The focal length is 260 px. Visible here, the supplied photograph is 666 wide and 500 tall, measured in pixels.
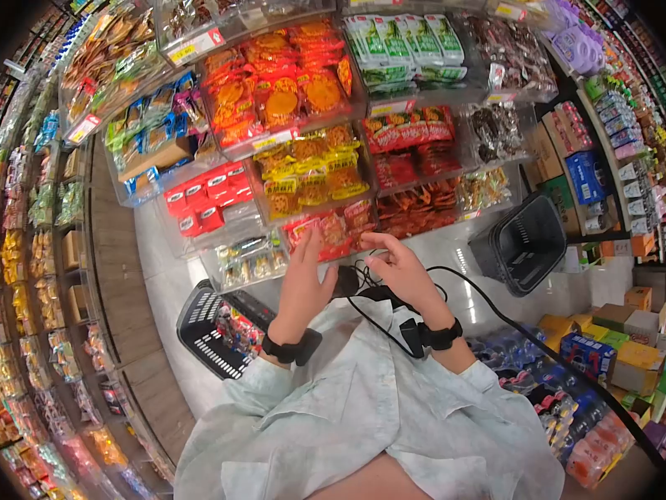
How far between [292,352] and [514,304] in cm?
171.2

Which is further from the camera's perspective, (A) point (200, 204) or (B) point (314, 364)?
(A) point (200, 204)

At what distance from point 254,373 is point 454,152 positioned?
0.797 m

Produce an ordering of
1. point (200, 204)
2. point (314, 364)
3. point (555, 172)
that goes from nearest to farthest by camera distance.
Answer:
point (314, 364), point (200, 204), point (555, 172)

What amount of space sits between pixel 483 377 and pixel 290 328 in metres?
0.334

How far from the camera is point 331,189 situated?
2.245 feet

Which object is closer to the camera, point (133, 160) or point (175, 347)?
point (133, 160)

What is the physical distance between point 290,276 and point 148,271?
1586mm

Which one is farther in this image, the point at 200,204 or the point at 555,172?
the point at 555,172

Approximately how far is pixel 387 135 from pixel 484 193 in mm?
457

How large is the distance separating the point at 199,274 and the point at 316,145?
1.385 metres

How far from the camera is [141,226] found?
4.762 feet

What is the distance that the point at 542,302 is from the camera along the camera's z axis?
1417 millimetres

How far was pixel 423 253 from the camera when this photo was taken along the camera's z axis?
1457 mm

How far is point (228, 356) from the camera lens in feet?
3.837

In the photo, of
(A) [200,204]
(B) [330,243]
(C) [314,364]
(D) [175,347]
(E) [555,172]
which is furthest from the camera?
(D) [175,347]

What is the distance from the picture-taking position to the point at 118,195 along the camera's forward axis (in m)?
0.441

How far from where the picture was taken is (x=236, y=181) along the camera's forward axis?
2.150 feet

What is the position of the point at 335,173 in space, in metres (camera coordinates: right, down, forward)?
(0.008, -0.210, 0.682)

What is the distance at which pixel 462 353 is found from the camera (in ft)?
1.173

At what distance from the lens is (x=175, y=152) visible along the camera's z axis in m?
0.463

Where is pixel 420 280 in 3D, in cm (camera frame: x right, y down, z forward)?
(13.5, 4.6, 37.5)

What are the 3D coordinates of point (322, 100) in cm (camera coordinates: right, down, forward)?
(-1.9, -29.7, 44.9)
